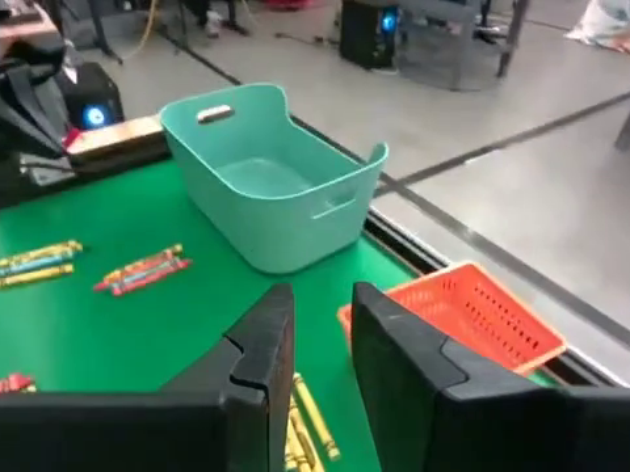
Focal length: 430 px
Query: Is the point at (334, 29) more remote from the camera than the point at (593, 192)? Return a boolean.
Result: true
Query: Which is nearer to the camera, would you say: the point at (393, 181) or the point at (586, 247)?
Result: the point at (586, 247)
Query: By what amount is the point at (397, 194) deeper than the point at (188, 331)?
Result: 1.76 metres
